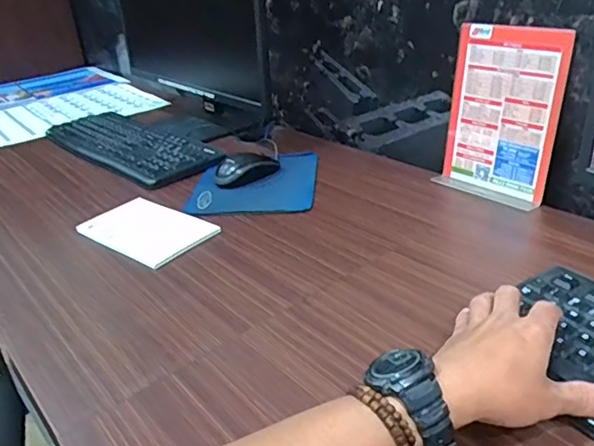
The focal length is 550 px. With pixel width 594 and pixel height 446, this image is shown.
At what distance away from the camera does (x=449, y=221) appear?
719mm

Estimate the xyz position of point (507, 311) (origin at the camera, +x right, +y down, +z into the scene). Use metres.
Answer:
(0.158, 0.067, 0.412)

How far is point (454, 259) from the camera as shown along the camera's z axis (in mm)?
630

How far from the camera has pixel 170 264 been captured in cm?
65.0

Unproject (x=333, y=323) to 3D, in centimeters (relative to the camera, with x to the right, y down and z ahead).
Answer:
(3.5, 9.8, 53.3)

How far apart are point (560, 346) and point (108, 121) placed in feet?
3.42

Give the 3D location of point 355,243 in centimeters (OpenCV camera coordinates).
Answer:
(6.9, 2.5, 65.1)

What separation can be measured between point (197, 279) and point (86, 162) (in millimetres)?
499

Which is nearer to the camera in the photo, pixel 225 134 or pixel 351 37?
pixel 351 37

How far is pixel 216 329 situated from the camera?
1.736ft

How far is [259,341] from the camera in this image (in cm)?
51.6

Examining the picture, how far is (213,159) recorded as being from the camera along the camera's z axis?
2.996ft

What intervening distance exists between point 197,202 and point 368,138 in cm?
34.7

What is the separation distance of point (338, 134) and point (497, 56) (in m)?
0.37

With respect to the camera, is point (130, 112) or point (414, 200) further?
point (130, 112)

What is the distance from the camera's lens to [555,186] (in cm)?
70.8

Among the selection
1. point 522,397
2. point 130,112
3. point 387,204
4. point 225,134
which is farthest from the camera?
point 130,112

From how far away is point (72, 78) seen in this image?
5.365ft

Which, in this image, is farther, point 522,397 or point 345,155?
point 345,155

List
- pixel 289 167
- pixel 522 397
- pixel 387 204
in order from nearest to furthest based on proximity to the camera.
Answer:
1. pixel 522 397
2. pixel 387 204
3. pixel 289 167

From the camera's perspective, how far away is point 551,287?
51.0 centimetres

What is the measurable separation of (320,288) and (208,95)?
0.61 metres

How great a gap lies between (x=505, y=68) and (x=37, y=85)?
4.156 feet
